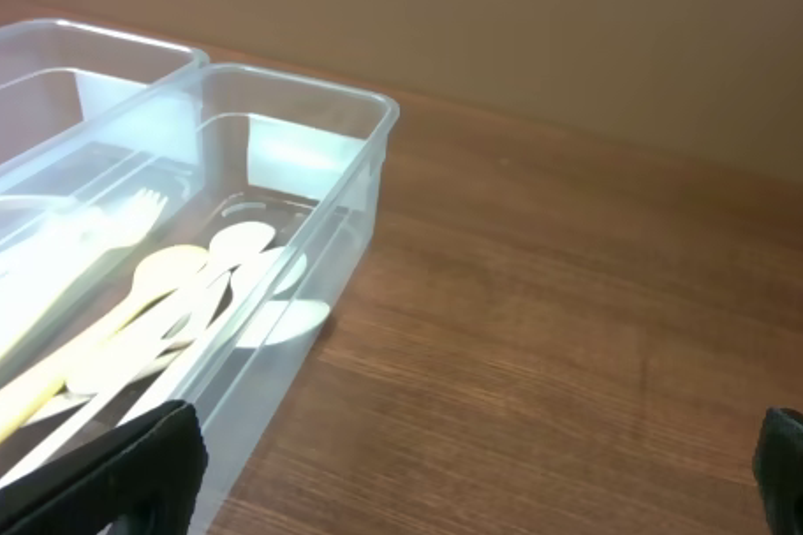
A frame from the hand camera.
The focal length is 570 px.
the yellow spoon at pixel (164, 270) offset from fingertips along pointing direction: 8.7 in
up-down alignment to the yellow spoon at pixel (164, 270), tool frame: Down: 3.7 in
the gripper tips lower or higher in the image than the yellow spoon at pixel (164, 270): Lower
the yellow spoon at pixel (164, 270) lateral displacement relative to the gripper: Left: 7.4 in
